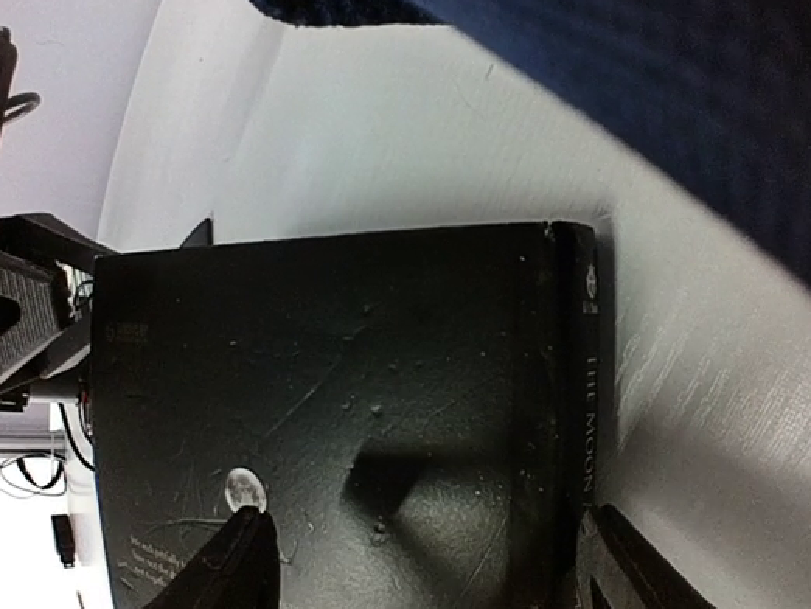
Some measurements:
### How far ahead, along the approach direction, is the black book near (355, 387) from the gripper fingers in centimetres? A rough figure will do.
3 centimetres.

